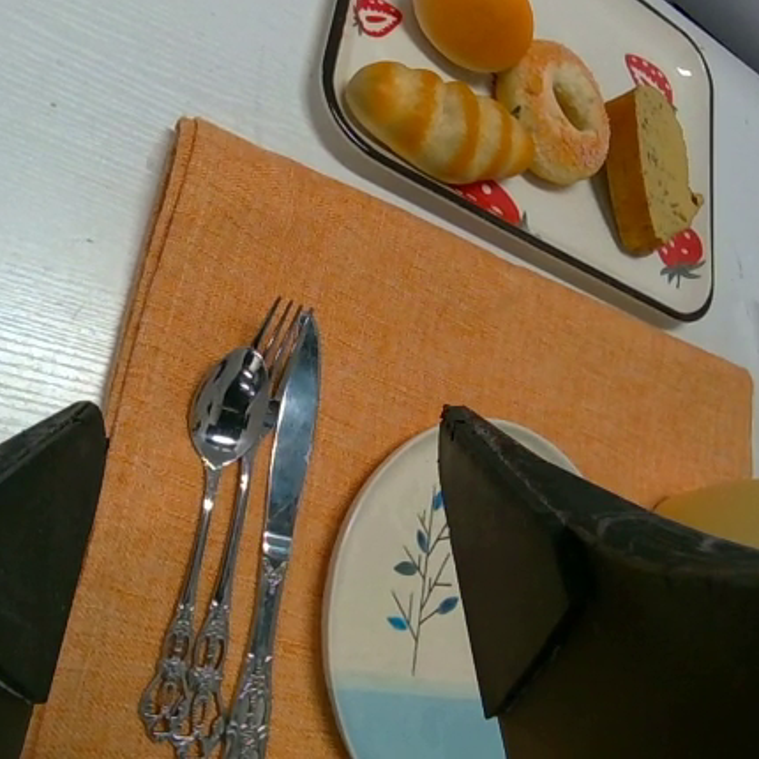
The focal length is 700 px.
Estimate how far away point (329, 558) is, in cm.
32.9
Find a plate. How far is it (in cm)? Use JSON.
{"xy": [403, 689], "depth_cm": 32.9}
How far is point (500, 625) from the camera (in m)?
0.104
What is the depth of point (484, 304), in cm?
40.5
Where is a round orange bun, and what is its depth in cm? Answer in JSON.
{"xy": [473, 13], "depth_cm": 41.2}
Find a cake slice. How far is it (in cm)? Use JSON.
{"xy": [653, 203], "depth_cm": 47.6}
